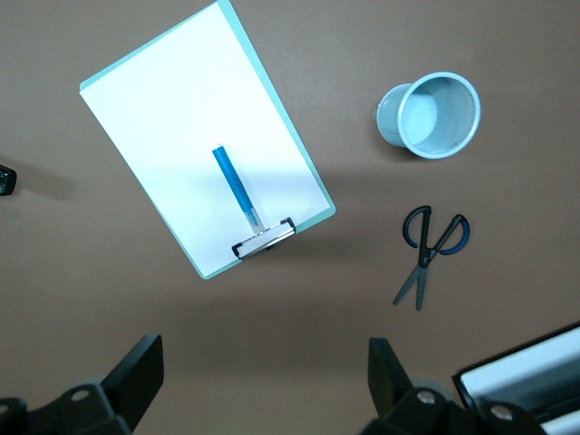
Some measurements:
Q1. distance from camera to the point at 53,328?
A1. 0.539m

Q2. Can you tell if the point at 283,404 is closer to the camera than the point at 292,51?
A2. No

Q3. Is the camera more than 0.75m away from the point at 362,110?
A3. No

